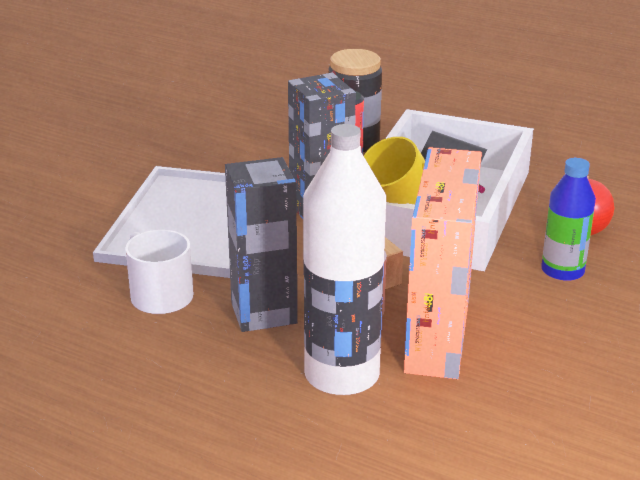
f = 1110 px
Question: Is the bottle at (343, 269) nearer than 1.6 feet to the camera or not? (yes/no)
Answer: no

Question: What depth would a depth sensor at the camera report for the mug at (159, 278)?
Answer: Its depth is about 4.5 feet.

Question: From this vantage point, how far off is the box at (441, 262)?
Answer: 4.0 feet from the camera.

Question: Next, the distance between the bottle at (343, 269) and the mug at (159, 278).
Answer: Approximately 1.0 feet.

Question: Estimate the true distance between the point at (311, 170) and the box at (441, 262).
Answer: I get 1.2 feet.

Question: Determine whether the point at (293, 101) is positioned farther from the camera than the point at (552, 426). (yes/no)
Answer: yes

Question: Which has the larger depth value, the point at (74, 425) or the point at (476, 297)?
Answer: That's the point at (476, 297).

